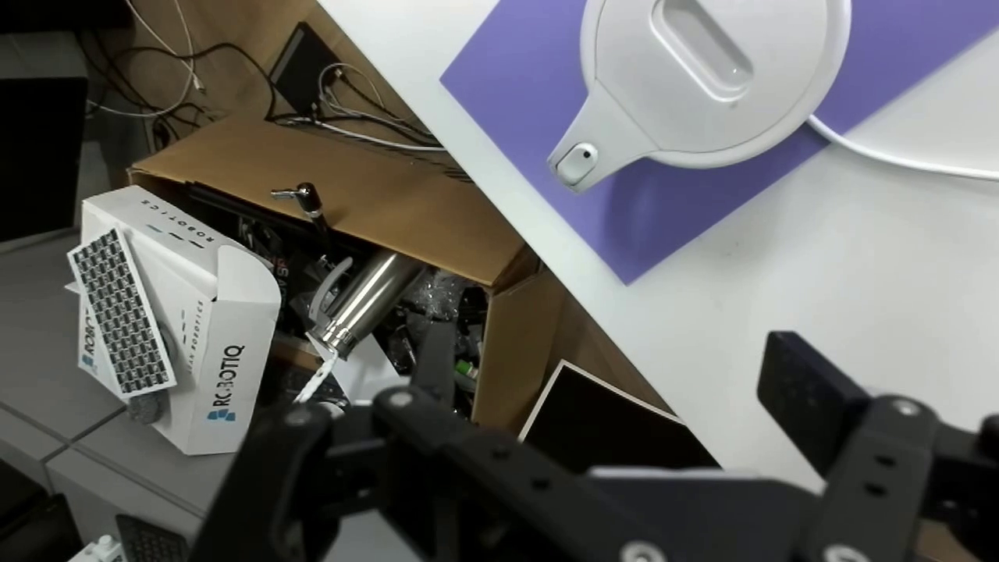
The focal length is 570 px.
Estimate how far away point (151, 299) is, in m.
1.01
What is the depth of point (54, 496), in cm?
115.4
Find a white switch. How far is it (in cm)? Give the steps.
Pixel: (577, 162)
Opposite edges: (560, 180), (593, 147)
Size in pixels = sqrt((593 - 560)^2 + (180 - 147)^2) = 47 px
True size ≈ 2.8 cm
Depth = focal length * true size / size in pixels = 570 * 2.8 / 47 = 34.0 cm
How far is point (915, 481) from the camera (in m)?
0.09
